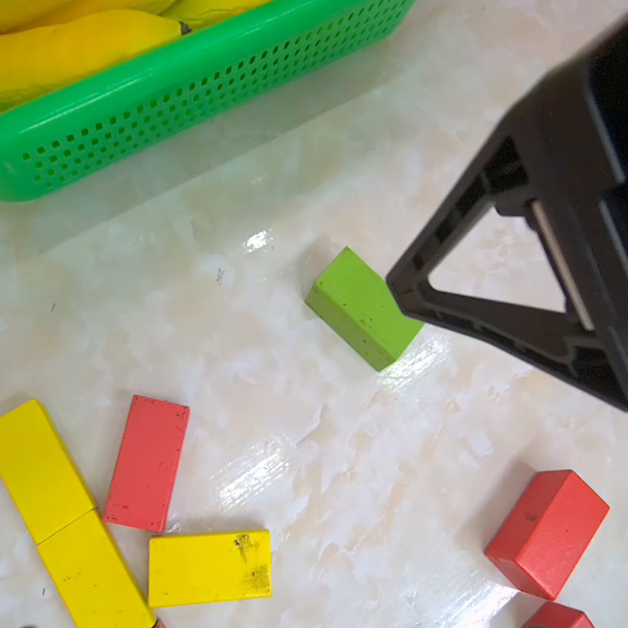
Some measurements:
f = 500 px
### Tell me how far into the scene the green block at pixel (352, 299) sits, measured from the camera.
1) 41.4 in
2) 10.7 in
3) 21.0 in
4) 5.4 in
2

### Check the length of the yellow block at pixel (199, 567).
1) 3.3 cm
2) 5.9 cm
2

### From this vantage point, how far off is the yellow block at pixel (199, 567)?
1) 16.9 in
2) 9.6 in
2

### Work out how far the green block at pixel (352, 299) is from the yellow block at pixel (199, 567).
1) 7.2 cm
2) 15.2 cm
2

